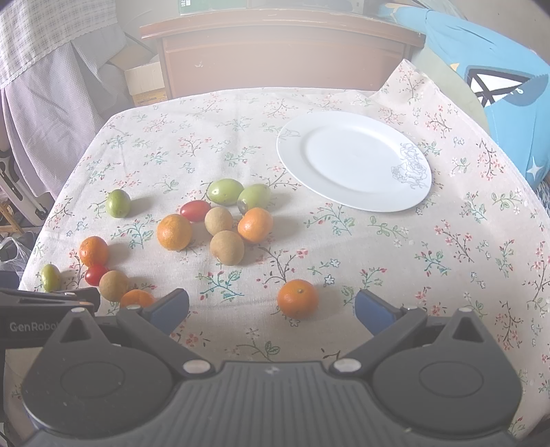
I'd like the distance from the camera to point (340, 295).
~0.200 m
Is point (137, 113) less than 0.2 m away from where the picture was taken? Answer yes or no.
No
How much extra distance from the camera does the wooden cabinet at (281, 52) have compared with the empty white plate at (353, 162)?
~0.055 m
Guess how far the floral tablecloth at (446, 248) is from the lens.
~0.227 m
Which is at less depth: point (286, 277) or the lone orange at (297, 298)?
The lone orange at (297, 298)
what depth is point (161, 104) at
~0.405 m
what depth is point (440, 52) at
~0.266 m
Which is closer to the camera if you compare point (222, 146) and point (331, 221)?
Point (331, 221)
